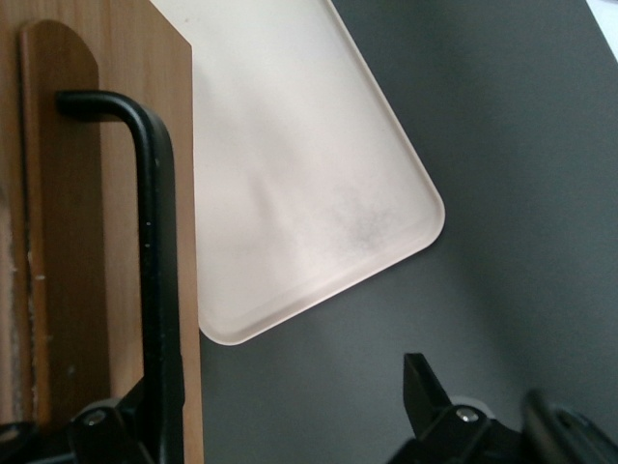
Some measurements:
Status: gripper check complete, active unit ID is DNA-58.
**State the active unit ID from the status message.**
The active unit ID is DNA-58.

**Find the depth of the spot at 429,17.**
34.0 centimeters

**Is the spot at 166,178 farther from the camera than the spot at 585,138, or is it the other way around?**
The spot at 585,138

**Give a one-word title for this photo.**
Workspace

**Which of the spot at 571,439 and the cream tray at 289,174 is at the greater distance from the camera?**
The cream tray at 289,174

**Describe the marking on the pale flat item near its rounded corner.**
A faint grey smudge

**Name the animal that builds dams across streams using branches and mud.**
The beaver

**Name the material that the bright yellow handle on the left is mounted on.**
It's wood, but the handle is black.

